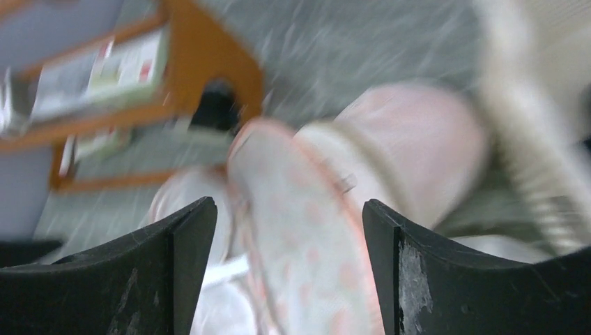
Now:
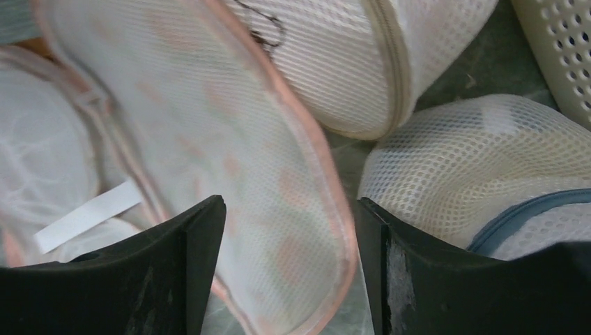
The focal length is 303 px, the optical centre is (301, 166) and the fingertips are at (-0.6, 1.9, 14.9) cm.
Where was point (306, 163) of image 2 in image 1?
[359, 259]
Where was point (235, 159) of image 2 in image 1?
[315, 252]
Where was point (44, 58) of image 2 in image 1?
[222, 174]
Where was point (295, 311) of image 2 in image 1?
out of view
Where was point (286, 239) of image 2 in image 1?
[339, 311]
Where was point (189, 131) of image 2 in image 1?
[291, 229]
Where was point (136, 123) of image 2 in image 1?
[260, 219]
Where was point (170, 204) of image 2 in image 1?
[266, 278]
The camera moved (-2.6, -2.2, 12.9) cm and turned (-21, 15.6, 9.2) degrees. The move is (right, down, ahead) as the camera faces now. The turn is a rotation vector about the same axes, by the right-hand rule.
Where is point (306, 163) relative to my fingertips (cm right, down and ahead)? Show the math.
In image 1: (359, 259)
Lens distortion: small
Without the rotation = (359, 259) rotated by (21, -15.6, -9.2) degrees = (279, 141)
Parallax in x = 279 - 306 = -27 px
Pixels from centre = 279 - 301 = -22 px
Depth = (focal length * move right - pixels from centre * move ahead) / parallax = (303 * (-2.6) - (-22) * 12.9) / (-27) = (-787.8 - (-283.8)) / (-27) = -504 / (-27) = 18.7 cm
Right of the camera = (x - centre x) * depth / focal length = (306 - 301) * 18.7 / 303 = 0.3 cm
Down from the camera = (y - centre y) * depth / focal length = (163 - 166) * 18.7 / 303 = -0.2 cm
Offset = (right, down, depth) - fingertips = (0.3, -0.2, 18.7) - (-0.6, 1.9, 14.9) = (0.9, -2.1, 3.8) cm
Is that point where the fingertips would close? no
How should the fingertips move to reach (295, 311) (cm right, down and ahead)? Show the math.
In image 1: out of view, so can't triangulate
Depth by eye ≈ 19.4 cm
Right of the camera = (x - centre x) * depth / focal length = (295 - 301) * 19.4 / 303 = -0.4 cm
Down from the camera = (y - centre y) * depth / focal length = (311 - 166) * 19.4 / 303 = 9.3 cm
Offset = (right, down, depth) - fingertips = (-0.4, 9.3, 19.4) - (-0.6, 1.9, 14.9) = (0.2, 7.4, 4.5) cm
Is that point where the fingertips would close? no
